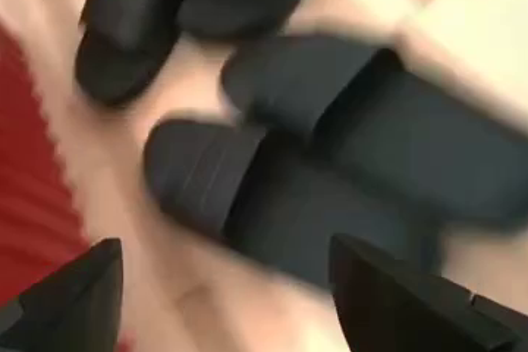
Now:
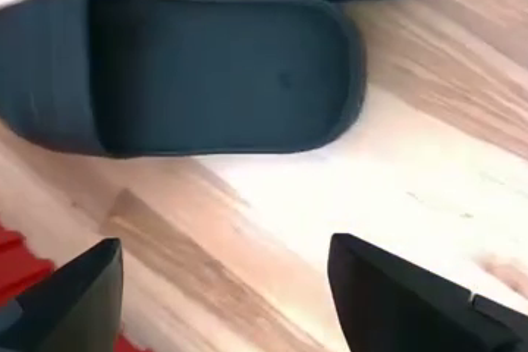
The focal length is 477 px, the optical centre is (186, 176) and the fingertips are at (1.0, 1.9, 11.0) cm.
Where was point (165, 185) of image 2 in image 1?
[242, 289]
